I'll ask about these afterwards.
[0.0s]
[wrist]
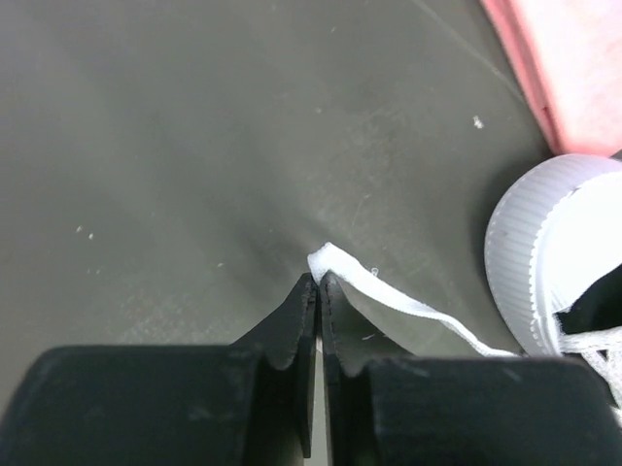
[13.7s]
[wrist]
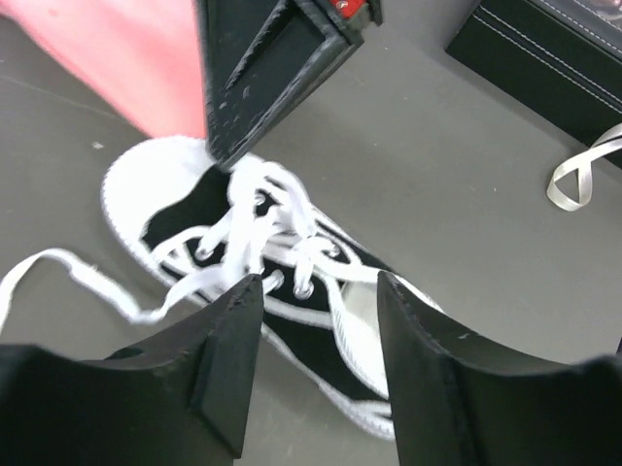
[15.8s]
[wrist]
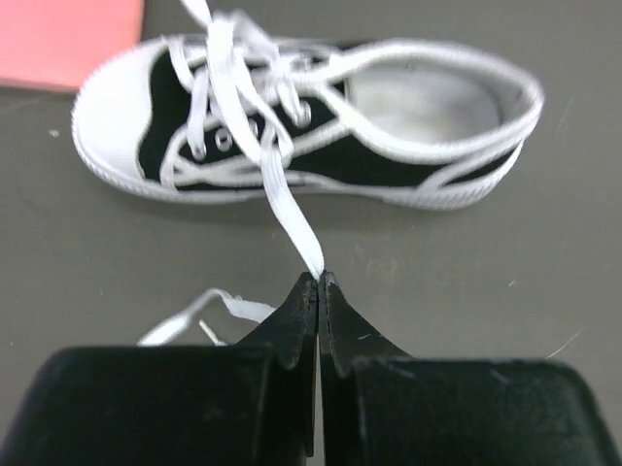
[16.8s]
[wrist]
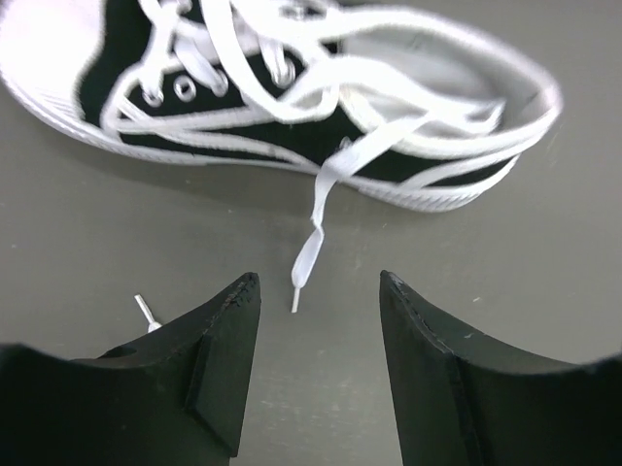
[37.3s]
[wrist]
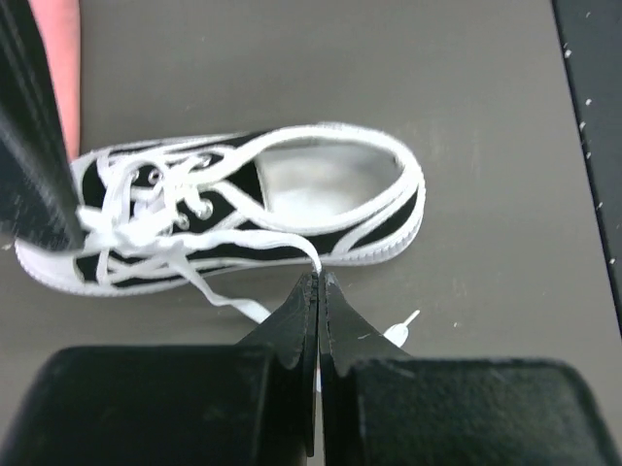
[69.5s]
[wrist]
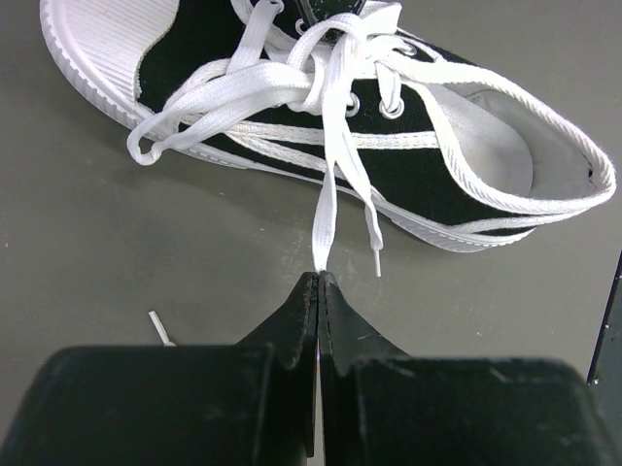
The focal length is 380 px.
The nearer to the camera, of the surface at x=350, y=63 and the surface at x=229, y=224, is the surface at x=350, y=63.
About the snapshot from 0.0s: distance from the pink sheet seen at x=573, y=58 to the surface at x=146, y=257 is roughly 210 millimetres
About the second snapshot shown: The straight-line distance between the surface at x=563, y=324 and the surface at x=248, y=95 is 294 millimetres.
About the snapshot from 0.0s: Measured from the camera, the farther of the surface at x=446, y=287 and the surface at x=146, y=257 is the surface at x=446, y=287.
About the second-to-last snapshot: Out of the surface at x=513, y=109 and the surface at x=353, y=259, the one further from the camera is the surface at x=513, y=109.
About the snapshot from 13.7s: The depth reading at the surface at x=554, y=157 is 347 millimetres.
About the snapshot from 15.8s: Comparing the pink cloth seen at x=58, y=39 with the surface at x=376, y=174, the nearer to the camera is the surface at x=376, y=174.
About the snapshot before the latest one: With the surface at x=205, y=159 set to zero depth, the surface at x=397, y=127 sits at 79 millimetres.
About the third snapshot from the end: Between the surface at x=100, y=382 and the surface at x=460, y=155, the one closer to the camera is the surface at x=100, y=382.
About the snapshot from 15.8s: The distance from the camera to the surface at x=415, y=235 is 239 millimetres.
